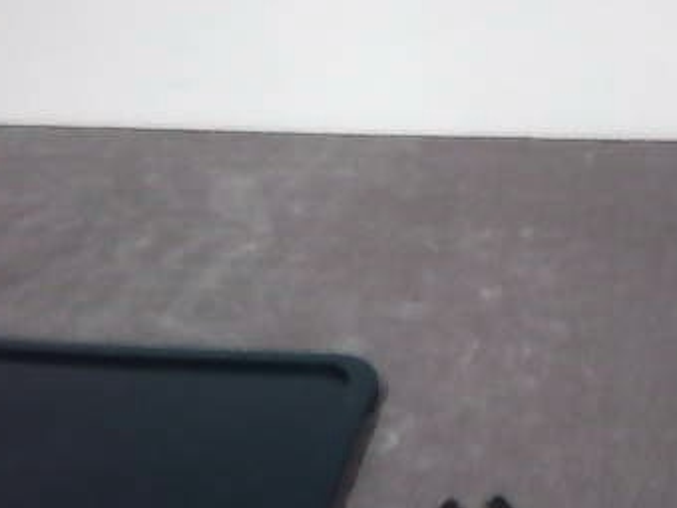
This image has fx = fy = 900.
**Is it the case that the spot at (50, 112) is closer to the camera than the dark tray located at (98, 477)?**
nope

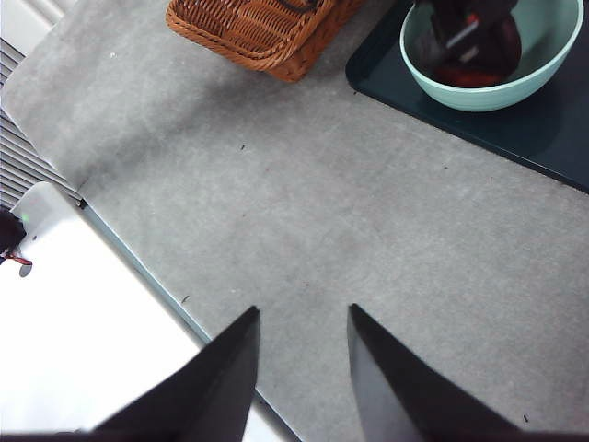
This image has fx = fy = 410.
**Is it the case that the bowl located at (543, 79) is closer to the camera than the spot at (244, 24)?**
yep

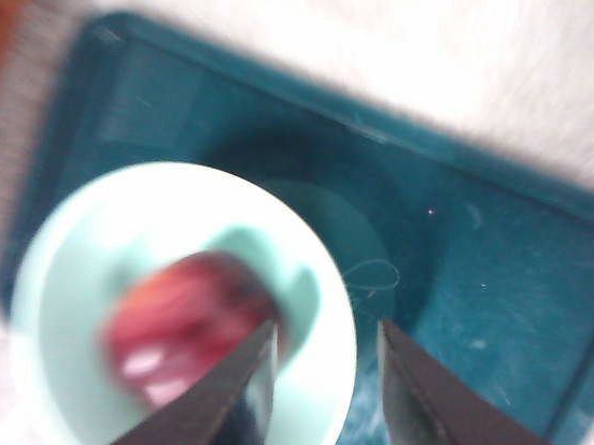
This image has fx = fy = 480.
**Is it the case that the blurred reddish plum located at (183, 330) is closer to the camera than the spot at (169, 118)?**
yep

